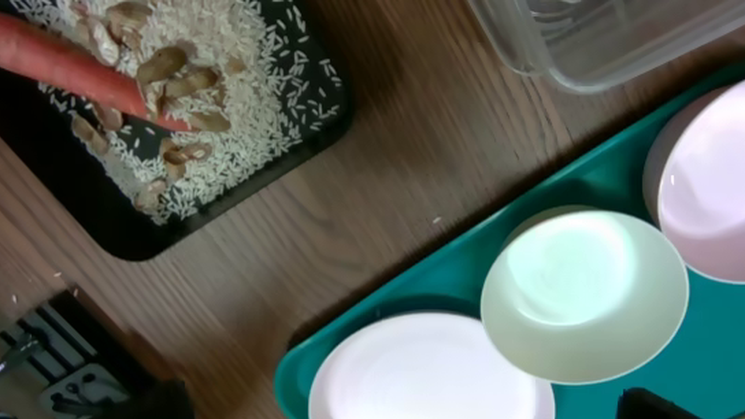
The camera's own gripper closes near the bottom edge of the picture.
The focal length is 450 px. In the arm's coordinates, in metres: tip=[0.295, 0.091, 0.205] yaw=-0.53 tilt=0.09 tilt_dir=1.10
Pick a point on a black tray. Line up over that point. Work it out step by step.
Black tray: at (7, 97)
Where the gripper would land: (407, 183)
Offset right in the image ≈ -0.248 m
Offset up in the image ≈ 0.053 m
Image right, in the arm's axes = (cos(yaw), sin(yaw)) = (cos(-0.53), sin(-0.53)) = (0.863, -0.506)
Image up, in the arm's axes = (-sin(yaw), cos(yaw)) = (0.506, 0.863)
Move = offset right × image right + offset up × image up = -0.248 × (0.863, -0.506) + 0.053 × (0.506, 0.863) = (-0.187, 0.171) m
Target = tip + move = (0.295, 0.091) + (-0.187, 0.171) = (0.108, 0.262) m
Length of the move = √((-0.187)² + 0.171²) = 0.253 m
Lined up before moving (within 0.02 m)? 0.253 ≥ 0.02, so no
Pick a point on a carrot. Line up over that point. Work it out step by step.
Carrot: at (37, 55)
Where the gripper would land: (407, 183)
Offset right in the image ≈ -0.212 m
Offset up in the image ≈ 0.077 m
Image right, in the arm's axes = (cos(yaw), sin(yaw)) = (cos(-0.53), sin(-0.53)) = (0.863, -0.506)
Image up, in the arm's axes = (-sin(yaw), cos(yaw)) = (0.506, 0.863)
Move = offset right × image right + offset up × image up = -0.212 × (0.863, -0.506) + 0.077 × (0.506, 0.863) = (-0.144, 0.174) m
Target = tip + move = (0.295, 0.091) + (-0.144, 0.174) = (0.151, 0.265) m
Length of the move = √((-0.144)² + 0.174²) = 0.226 m
Lined up before moving (within 0.02 m)? 0.226 ≥ 0.02, so no
